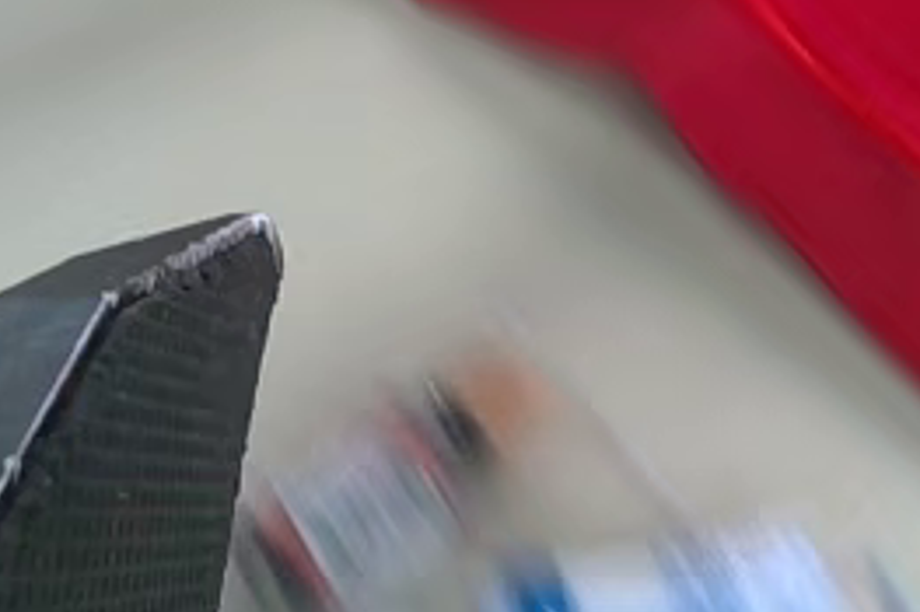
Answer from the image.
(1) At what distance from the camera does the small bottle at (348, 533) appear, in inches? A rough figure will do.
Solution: 10 inches
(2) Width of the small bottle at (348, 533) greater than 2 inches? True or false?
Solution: False
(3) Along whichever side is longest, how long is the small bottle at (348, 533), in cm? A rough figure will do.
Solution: 7 centimetres
